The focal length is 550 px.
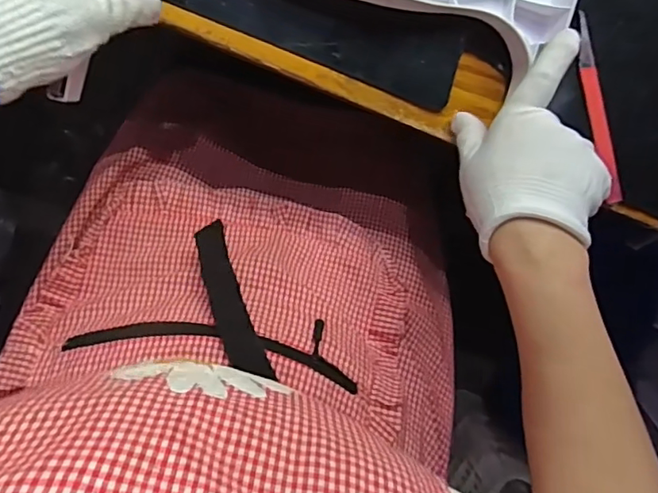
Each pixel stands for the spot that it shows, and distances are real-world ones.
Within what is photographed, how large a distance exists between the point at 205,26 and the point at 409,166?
298mm

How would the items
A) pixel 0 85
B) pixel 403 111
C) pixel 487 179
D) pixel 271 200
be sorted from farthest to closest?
pixel 271 200 → pixel 403 111 → pixel 487 179 → pixel 0 85

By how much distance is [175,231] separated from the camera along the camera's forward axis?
485 millimetres

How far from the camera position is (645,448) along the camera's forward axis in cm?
35.9

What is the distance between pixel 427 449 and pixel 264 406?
0.796 feet

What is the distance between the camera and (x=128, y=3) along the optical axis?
13.13 inches

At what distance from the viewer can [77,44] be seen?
1.003 feet

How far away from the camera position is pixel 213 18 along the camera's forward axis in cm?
37.9

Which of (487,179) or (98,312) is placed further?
(98,312)

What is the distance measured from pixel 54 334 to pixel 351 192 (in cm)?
28.9

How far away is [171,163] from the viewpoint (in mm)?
525

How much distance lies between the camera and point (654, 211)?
1.477ft

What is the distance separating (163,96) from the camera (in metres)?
0.558

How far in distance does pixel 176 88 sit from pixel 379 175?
23.4 centimetres

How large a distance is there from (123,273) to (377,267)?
217 millimetres

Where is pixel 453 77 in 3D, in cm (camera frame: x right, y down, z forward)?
(9.4, -13.0, 40.6)

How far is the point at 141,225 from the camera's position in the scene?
48.5 cm

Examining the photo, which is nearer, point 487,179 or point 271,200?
point 487,179

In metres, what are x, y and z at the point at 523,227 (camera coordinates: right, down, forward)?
(0.118, -0.013, 0.336)

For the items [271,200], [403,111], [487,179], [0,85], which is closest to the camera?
[0,85]

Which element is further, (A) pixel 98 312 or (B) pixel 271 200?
(B) pixel 271 200

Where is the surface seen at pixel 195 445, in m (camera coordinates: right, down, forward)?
(-0.053, 0.078, 0.234)

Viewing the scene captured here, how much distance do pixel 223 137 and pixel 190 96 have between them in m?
0.053
